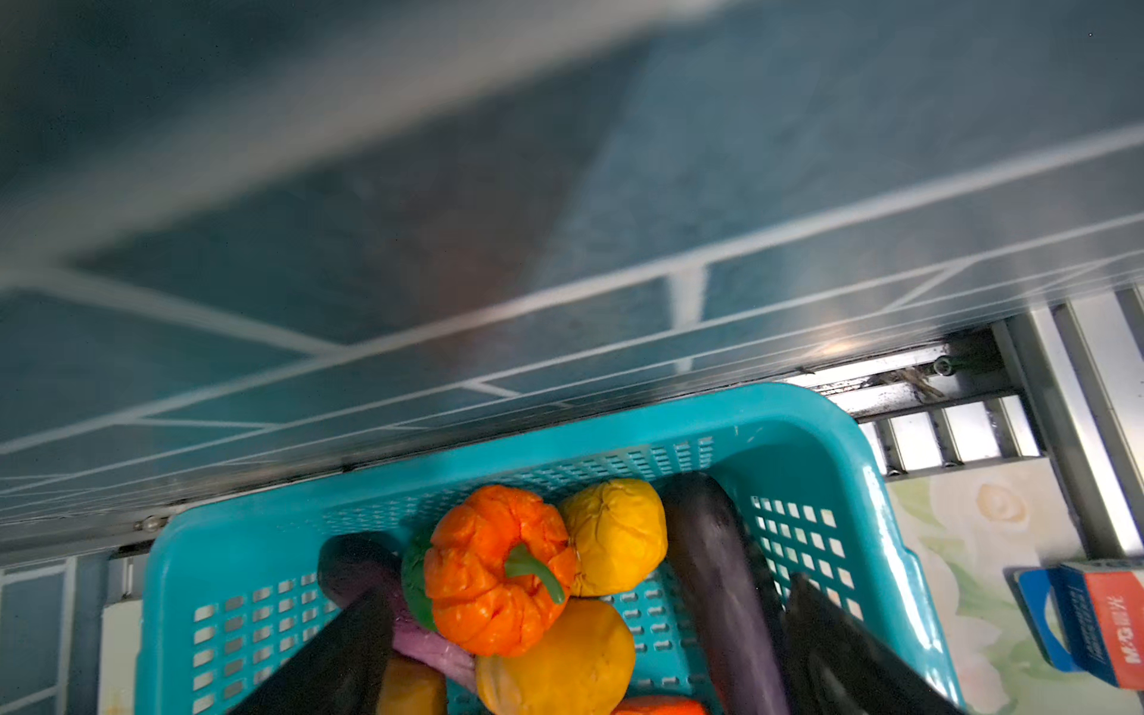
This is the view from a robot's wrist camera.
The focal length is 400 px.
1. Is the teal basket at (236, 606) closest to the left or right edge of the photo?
left
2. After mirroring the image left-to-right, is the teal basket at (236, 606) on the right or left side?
right
